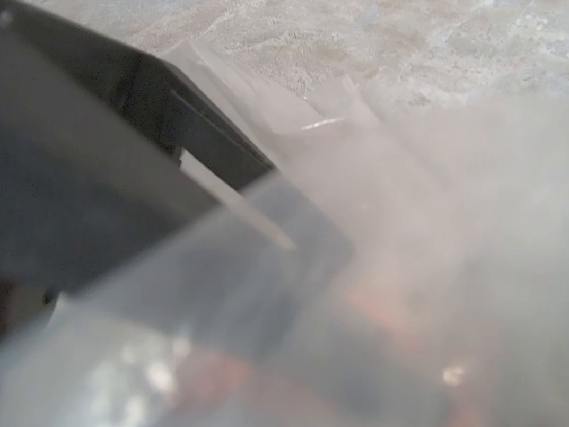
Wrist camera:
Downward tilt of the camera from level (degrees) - 54°
